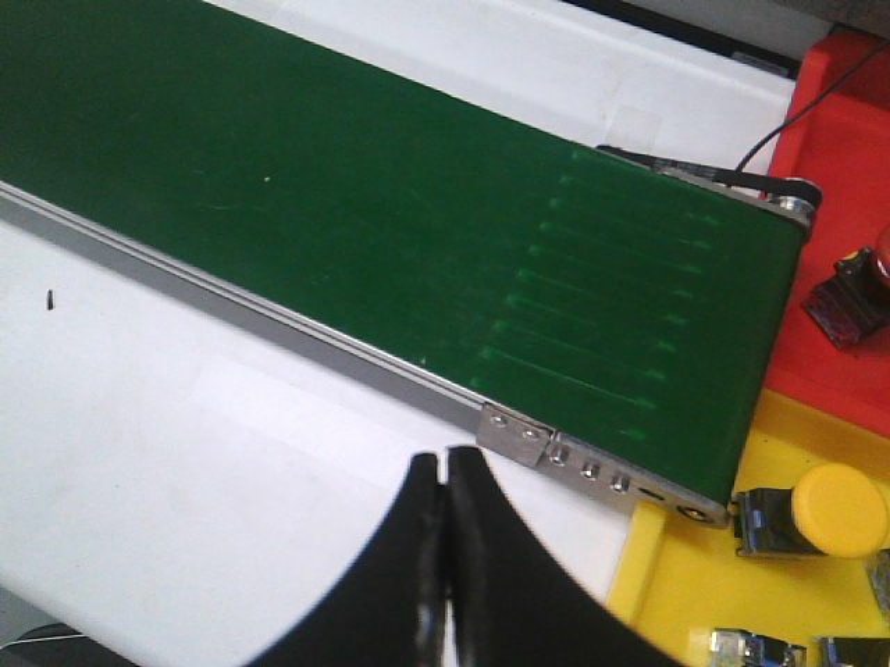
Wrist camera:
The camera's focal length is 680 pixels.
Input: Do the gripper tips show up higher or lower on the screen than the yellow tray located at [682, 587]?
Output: higher
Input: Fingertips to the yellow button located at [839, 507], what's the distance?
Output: 227 millimeters
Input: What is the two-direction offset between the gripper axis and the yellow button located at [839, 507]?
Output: right: 158 millimeters / down: 97 millimeters
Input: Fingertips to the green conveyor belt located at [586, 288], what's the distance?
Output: 222 millimeters
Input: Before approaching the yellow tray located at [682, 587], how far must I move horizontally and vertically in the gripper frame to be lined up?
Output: right: 116 millimeters / down: 170 millimeters
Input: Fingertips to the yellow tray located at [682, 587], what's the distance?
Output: 266 millimeters
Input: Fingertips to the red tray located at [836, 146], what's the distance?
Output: 432 millimeters
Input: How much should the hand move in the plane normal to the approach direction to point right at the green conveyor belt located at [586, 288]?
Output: right: 68 millimeters / down: 29 millimeters
